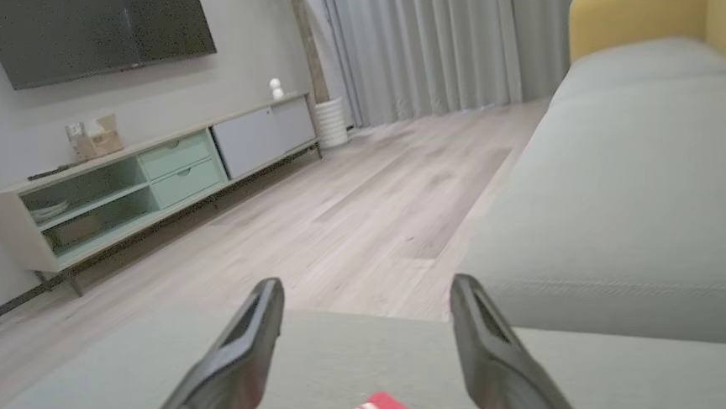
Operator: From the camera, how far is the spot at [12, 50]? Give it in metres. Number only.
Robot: 1.80
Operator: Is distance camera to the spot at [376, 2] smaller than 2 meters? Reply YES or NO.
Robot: NO.
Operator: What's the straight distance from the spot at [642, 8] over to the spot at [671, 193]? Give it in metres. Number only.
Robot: 2.07
